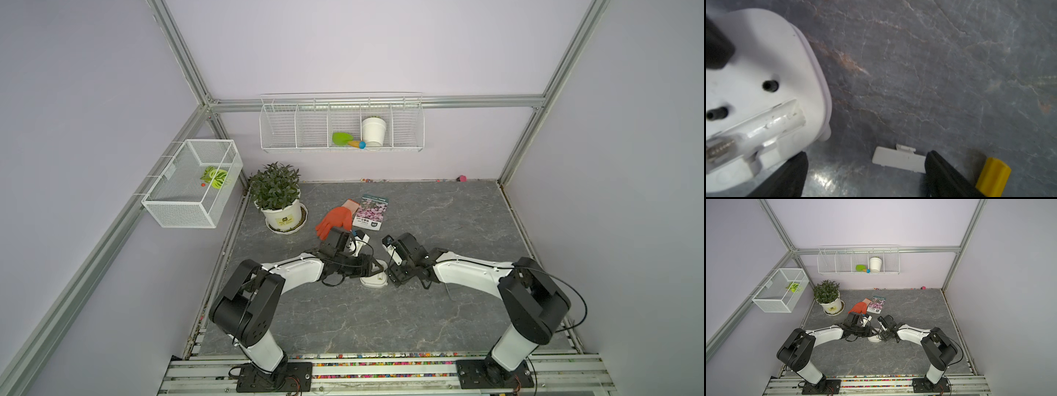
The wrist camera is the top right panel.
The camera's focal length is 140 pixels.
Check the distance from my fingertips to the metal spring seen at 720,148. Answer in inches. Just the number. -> 3.3
